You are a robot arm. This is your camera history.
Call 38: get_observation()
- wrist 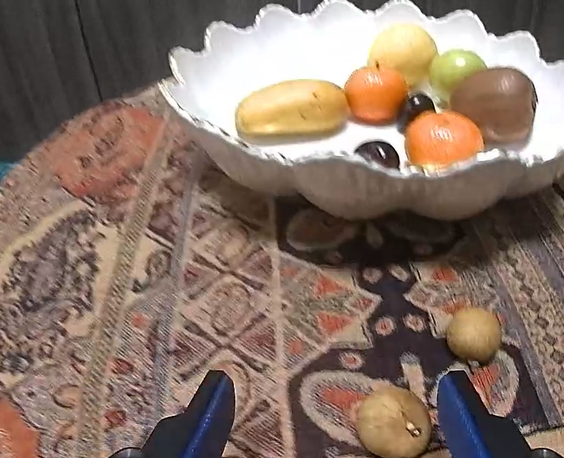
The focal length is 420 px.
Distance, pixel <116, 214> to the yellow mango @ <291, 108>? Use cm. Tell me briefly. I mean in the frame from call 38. My estimate is 12.8 centimeters.
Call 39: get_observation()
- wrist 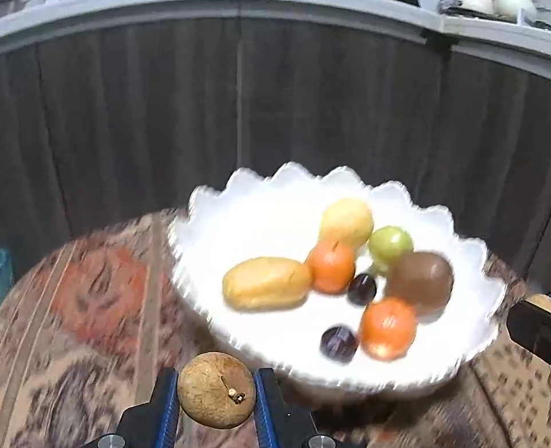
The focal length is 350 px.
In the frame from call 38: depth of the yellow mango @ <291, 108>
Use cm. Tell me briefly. I'd say 26.1 centimeters.
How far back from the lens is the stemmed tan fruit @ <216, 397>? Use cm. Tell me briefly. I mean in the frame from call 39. That's 9.7 centimeters.
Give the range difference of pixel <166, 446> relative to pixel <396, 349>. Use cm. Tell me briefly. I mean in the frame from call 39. Depth difference is -16.9 centimeters.
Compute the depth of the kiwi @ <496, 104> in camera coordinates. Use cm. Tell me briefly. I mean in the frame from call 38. 23.3 centimeters.
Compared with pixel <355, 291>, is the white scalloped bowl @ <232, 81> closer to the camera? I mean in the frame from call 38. No.
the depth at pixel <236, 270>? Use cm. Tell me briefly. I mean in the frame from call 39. Roughly 27.7 centimeters from the viewpoint.
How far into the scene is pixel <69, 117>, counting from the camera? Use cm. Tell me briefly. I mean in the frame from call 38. About 77.7 centimeters.
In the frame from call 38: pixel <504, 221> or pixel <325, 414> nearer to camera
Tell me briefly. Pixel <325, 414> is nearer.
